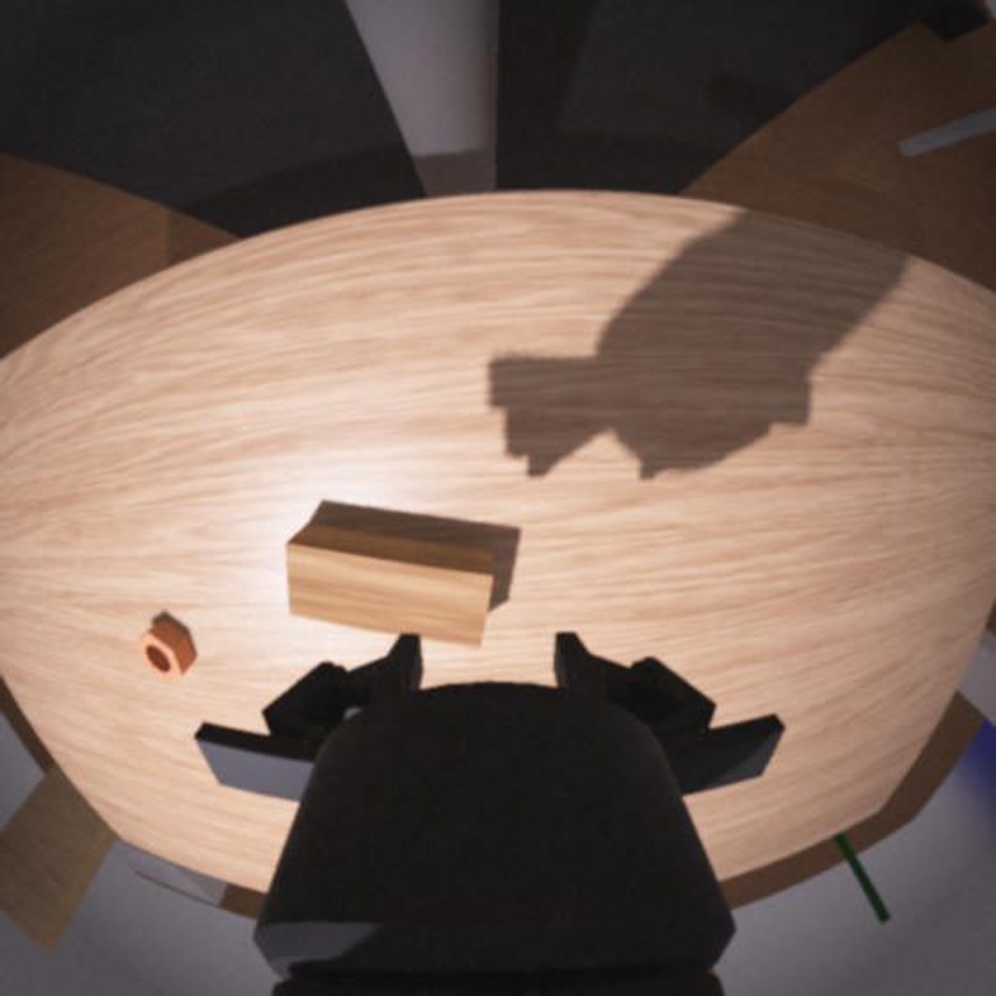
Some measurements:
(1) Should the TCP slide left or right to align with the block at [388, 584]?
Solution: left
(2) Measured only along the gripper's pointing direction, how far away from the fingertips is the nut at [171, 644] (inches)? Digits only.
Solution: 2.6
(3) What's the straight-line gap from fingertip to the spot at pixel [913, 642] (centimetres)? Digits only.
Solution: 35.3
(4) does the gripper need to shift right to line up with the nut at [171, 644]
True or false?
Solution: false
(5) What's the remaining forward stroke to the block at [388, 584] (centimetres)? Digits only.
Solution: 5.2
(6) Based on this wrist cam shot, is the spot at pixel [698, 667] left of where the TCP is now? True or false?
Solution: false
